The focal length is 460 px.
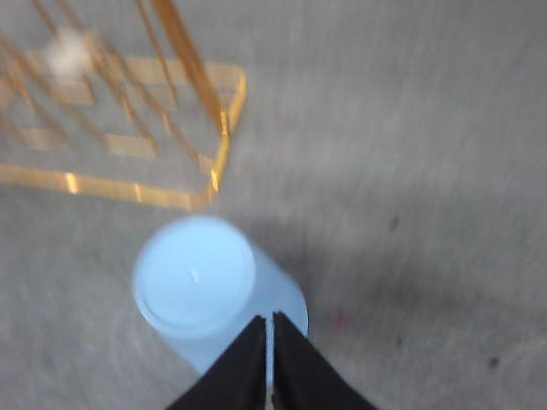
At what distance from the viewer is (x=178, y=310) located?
8.10 inches

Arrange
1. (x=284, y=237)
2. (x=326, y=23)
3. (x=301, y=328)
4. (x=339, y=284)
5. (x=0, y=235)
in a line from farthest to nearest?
(x=326, y=23) → (x=0, y=235) → (x=284, y=237) → (x=339, y=284) → (x=301, y=328)

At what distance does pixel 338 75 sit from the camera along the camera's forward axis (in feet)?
1.267

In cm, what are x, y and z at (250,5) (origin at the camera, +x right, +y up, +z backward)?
(-2.1, 18.5, -44.1)

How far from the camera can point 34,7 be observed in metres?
0.496

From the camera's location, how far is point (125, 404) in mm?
293

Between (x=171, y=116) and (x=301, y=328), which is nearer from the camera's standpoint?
(x=301, y=328)

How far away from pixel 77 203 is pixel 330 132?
20.7 cm

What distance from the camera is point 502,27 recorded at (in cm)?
38.3

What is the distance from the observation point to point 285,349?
0.326ft

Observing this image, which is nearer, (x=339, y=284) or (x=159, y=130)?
(x=339, y=284)

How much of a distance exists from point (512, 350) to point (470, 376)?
30mm

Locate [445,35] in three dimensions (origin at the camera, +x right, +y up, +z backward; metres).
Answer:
(0.140, 0.138, -0.388)

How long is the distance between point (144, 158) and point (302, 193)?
0.440ft

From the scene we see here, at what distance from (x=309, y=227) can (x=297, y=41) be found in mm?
177

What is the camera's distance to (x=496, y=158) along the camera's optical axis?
13.08 inches

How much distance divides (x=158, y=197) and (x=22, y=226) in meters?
0.112

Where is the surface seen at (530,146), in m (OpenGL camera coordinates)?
(0.180, 0.041, -0.332)

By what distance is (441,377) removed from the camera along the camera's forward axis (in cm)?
27.4

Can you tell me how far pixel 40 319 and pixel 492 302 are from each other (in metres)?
0.304

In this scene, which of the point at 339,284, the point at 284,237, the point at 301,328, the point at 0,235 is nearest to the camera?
the point at 301,328

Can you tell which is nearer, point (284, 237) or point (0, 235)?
point (284, 237)

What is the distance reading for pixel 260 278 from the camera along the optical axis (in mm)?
213
